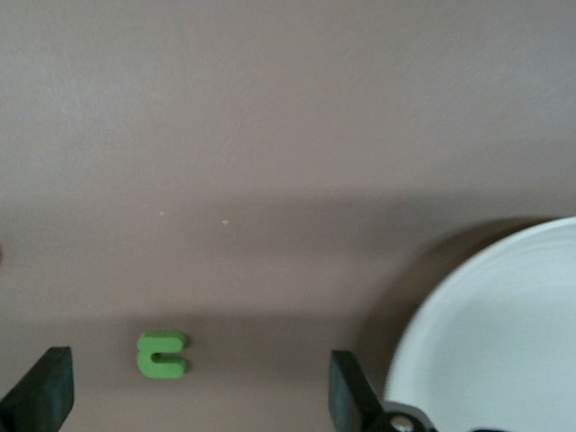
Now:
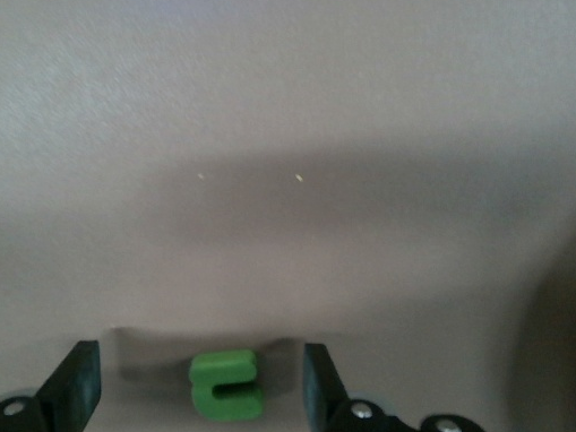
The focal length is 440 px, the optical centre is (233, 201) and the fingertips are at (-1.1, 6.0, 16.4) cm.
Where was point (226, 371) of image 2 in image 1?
[163, 344]
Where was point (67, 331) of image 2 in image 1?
[56, 307]
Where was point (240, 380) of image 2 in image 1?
[171, 351]
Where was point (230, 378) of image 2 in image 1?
[164, 349]
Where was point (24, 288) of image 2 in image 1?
[31, 273]
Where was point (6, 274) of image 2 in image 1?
[20, 261]
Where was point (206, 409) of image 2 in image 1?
[145, 369]
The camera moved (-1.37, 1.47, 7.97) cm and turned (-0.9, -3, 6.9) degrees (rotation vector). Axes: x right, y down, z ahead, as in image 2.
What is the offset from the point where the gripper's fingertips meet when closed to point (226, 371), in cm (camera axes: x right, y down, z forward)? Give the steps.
Match in image 1: (163, 344)
Lens distortion: small
Without the rotation = (163, 344) rotated by (0.9, 3, -6.9) degrees = (204, 341)
Shift in y = 341 - 371 = -30 px
Pixels from centre = 341 - 201 = 140 px
Depth = (focal length * move down - pixels from centre * move ahead) / shift = (440 * 1.47 - 140 * 7.97) / (-30) = (646.8 - 1115.8) / (-30) = -469 / (-30) = 15.6 cm
Right of the camera = (x - centre x) * depth / focal length = (226 - 233) * 15.6 / 440 = -0.2 cm
Down from the camera = (y - centre y) * depth / focal length = (371 - 201) * 15.6 / 440 = 6.0 cm
From the fingertips = (right, down, depth) - fingertips = (-0.2, 6.0, 15.6) - (-1.1, 6.0, 16.4) = (0.9, 0.0, -0.8) cm
Between the fingers? yes
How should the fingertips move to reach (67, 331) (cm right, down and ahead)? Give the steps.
Match in image 1: (56, 307)
Lens distortion: small
Without the rotation = (56, 307) rotated by (0.9, 3, -6.9) degrees = (96, 316)
Shift in x = 96 - 67 = 29 px
Pixels from centre = 96 - 233 = -137 px
Depth = (focal length * move right - pixels from centre * move ahead) / shift = (440 * (-1.37) - (-137) * 7.97) / 29 = (-602.8 - (-1091.89)) / 29 = 489.09 / 29 = 16.9 cm
Right of the camera = (x - centre x) * depth / focal length = (67 - 233) * 16.9 / 440 = -6.4 cm
Down from the camera = (y - centre y) * depth / focal length = (331 - 201) * 16.9 / 440 = 5.0 cm
From the fingertips = (right, down, depth) - fingertips = (-6.4, 5.0, 16.9) - (-1.1, 6.0, 16.4) = (-5.3, -1.0, 0.5) cm
Between the fingers? no
